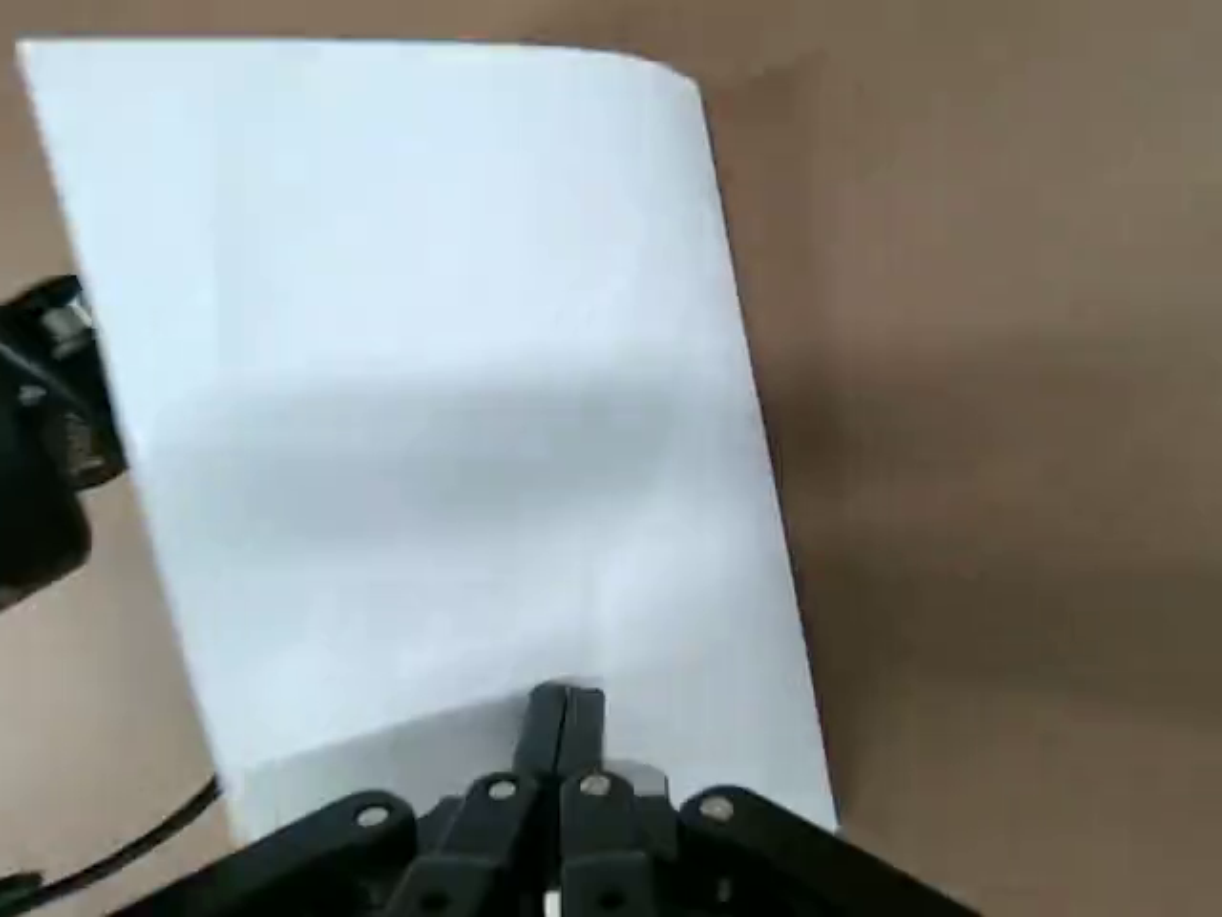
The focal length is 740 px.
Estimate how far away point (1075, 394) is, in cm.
15.8
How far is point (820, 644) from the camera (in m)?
0.208
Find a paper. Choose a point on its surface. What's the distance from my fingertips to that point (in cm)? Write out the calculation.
Where the fingertips would meet: at (573, 721), depth ≈ 15.6 cm
Paper: at (442, 383), depth ≈ 14.4 cm
Ahead = object depth − fingertip depth = 14.4 − 15.6 = -1.2 cm
Right of the fingertips ≈ -2.5 cm
Down from the fingertips ≈ -7.0 cm
Distance = √(ahead² + right² + down²) = √((-1.2)² + (-2.5)² + (-7.0)²) = 7.5 cm
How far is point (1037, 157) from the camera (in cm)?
15.3
